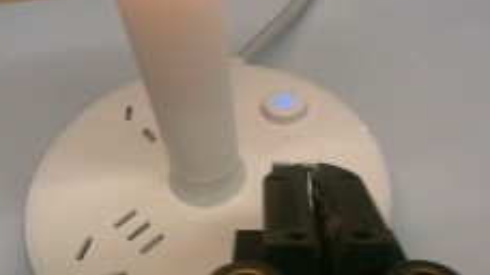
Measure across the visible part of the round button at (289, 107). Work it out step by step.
Actual size ≈ 1.5 cm
Edge pixels: (263, 107), (306, 107)
Size in the image = 306 − 263 = 43 px
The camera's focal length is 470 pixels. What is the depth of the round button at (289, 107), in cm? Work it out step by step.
Distance = focal length × actual size / size in the image = 470 × 1.5 / 43 = 16.4 cm
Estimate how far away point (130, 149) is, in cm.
15.7
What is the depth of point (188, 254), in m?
0.134
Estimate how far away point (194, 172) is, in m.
0.135
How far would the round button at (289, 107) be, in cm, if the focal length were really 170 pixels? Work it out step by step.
Distance = focal length × actual size / size in the image = 170 × 1.5 / 43 = 5.9 cm
